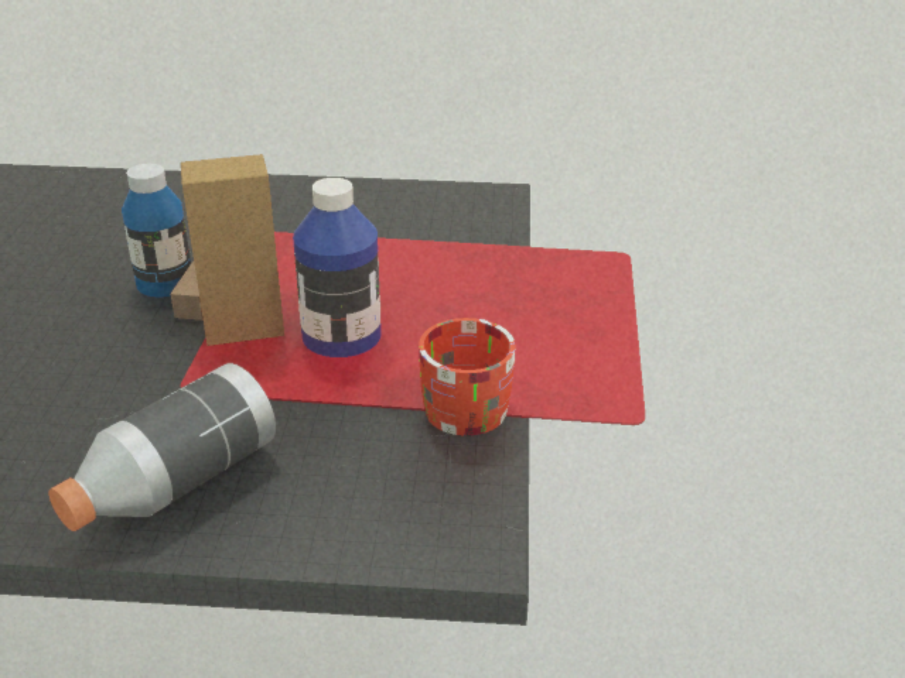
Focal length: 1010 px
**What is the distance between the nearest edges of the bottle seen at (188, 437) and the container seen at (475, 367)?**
11 centimeters.

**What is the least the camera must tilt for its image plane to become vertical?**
35°.

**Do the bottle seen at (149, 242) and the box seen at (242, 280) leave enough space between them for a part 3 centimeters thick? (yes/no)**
Yes.

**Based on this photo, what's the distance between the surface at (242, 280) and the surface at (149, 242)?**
11 centimeters.

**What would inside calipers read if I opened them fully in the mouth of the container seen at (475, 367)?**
6 centimeters.

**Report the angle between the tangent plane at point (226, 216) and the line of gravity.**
0°.

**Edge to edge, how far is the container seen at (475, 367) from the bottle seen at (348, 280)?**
7 centimeters.

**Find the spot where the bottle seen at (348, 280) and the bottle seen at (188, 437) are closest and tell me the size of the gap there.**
10 centimeters.

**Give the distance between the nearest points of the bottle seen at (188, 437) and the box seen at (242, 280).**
10 centimeters.

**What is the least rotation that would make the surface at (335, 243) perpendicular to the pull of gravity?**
54°.

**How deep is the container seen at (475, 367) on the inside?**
6 centimeters.

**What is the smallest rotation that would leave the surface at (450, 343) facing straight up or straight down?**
89°.

